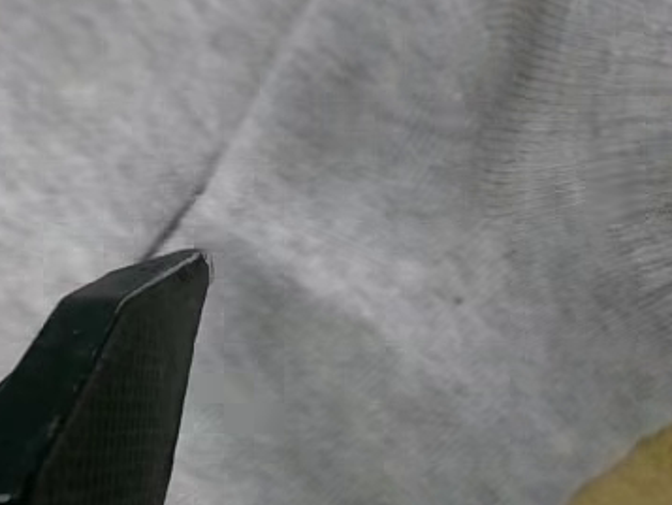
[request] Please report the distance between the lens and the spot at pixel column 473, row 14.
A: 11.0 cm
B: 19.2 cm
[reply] A
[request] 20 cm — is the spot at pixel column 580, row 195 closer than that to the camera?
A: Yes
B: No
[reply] A
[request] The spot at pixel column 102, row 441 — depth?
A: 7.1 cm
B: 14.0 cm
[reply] A
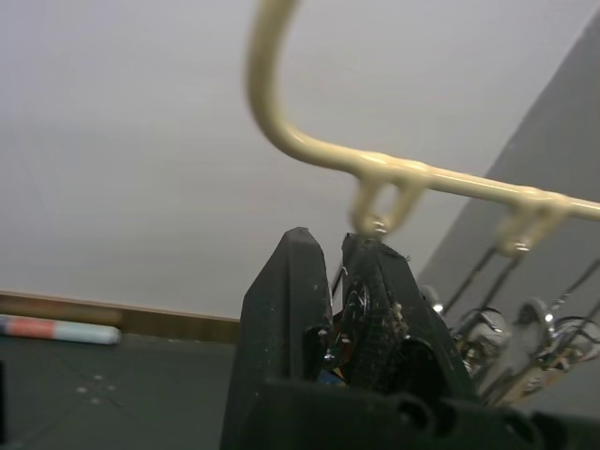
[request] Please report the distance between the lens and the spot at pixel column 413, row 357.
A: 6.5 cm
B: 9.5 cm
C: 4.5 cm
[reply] A
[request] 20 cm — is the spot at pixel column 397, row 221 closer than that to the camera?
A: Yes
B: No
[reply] A
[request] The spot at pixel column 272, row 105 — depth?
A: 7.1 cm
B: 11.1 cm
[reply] B
